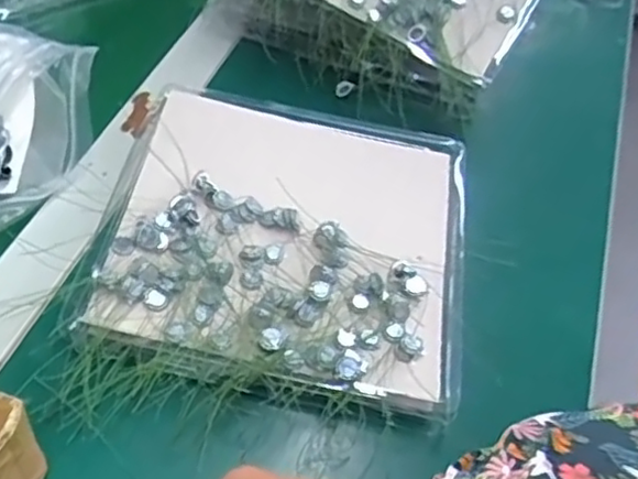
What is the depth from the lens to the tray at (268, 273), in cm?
41.9
